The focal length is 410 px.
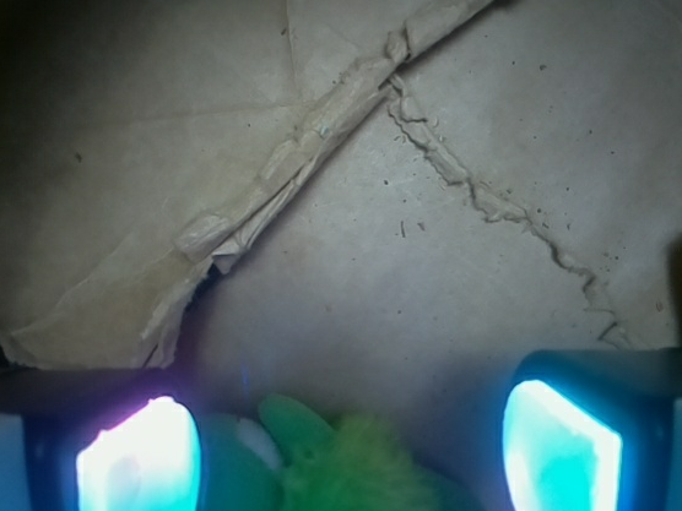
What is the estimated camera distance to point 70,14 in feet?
0.280

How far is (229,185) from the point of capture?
8.5 centimetres

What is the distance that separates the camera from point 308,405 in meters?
0.093

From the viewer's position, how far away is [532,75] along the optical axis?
0.088m

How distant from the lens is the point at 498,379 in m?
0.093

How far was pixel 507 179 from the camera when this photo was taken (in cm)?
9.0

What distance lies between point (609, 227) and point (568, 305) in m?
0.020

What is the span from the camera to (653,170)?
89mm

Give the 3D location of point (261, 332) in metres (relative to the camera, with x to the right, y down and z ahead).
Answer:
(-0.018, 0.018, 0.092)

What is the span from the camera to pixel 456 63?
87mm

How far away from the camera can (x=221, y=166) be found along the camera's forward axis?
0.281ft

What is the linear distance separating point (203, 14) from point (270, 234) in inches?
2.01

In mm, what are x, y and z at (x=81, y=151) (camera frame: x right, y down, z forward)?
(-58, -23, 86)

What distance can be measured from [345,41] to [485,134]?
3.6 centimetres

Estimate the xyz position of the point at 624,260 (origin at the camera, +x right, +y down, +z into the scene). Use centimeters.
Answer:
(6.5, 0.1, 9.1)

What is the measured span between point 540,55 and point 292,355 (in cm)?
8.7

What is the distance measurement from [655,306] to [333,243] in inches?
3.02

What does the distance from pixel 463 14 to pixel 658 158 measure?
0.182ft
